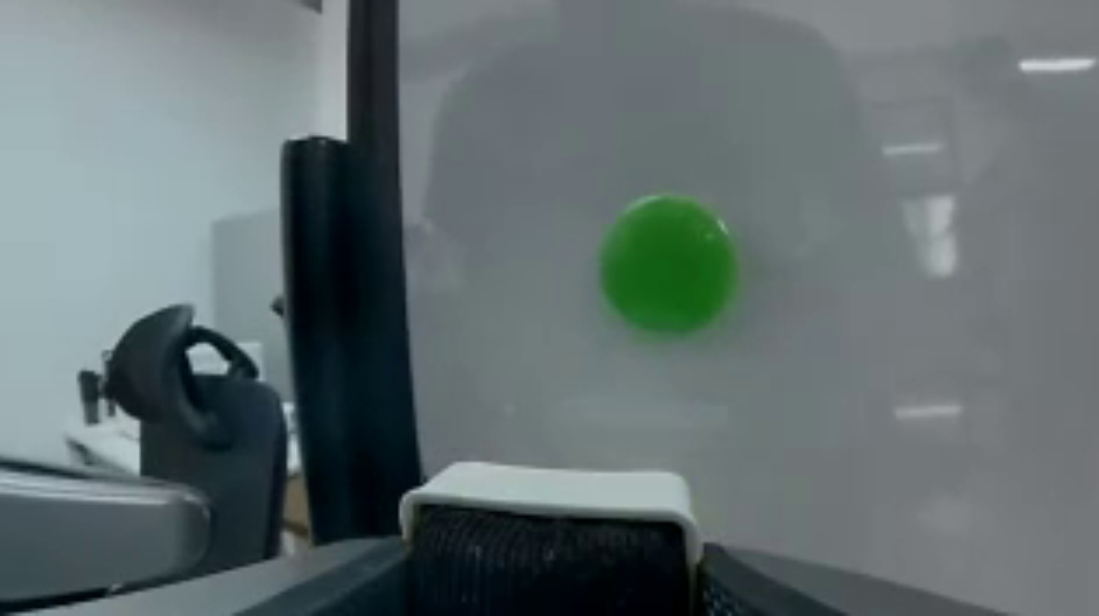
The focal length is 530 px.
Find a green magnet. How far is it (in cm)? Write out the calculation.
Location: (666, 260)
Endpoints: (670, 194), (670, 337)
Size in the image = 337 - 194 = 143 px
True size ≈ 3.2 cm
Depth = focal length * true size / size in the image = 530 * 3.2 / 143 = 11.9 cm
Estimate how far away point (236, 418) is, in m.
0.589
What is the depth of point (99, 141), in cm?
179.3
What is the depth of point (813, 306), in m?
0.111
